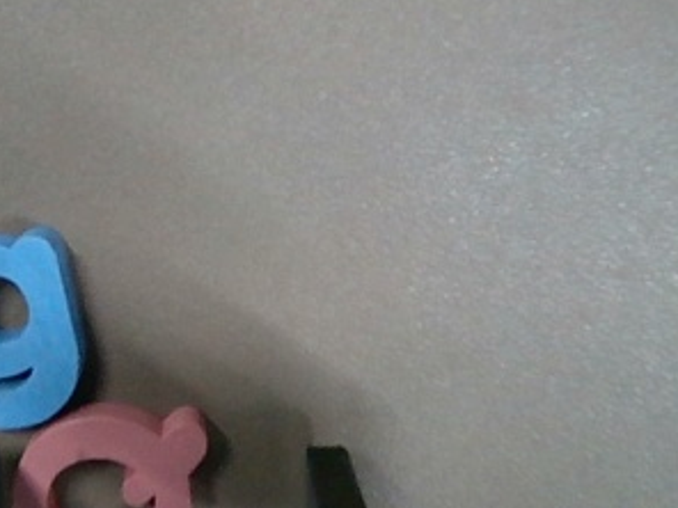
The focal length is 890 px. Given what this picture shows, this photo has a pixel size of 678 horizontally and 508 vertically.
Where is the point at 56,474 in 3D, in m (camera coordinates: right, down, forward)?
(-0.050, 0.039, 0.154)

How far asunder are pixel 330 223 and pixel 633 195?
2.12 inches

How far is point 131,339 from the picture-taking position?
15.9 cm

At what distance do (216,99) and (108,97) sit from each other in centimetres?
1.9

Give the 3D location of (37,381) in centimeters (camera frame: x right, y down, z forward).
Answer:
(-5.2, 2.2, 15.0)

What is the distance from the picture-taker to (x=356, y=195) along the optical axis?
6.27 inches

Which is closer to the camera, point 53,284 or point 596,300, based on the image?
point 53,284

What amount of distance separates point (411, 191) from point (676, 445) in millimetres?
67

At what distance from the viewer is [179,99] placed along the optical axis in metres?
0.152

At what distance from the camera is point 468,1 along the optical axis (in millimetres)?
156

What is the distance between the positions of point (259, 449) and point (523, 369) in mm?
50

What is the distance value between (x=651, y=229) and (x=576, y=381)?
0.099 ft

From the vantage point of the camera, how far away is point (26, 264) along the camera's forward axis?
147 millimetres

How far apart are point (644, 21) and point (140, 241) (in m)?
0.097

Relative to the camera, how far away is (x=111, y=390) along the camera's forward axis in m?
0.160

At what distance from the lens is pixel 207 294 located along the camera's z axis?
0.159 meters

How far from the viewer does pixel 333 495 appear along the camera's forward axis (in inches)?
5.60

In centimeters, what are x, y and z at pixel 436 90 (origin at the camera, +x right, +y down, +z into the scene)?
(1.7, -2.9, 15.8)

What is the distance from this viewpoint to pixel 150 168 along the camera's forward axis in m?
0.154
